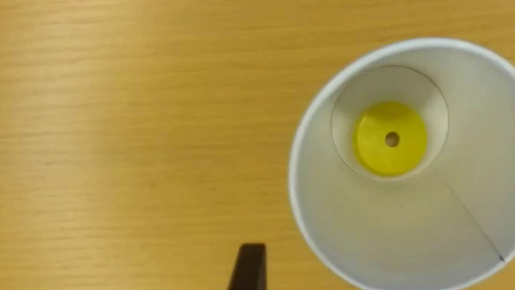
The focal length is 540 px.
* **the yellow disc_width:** 4 centimeters
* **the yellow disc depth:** 28 centimeters
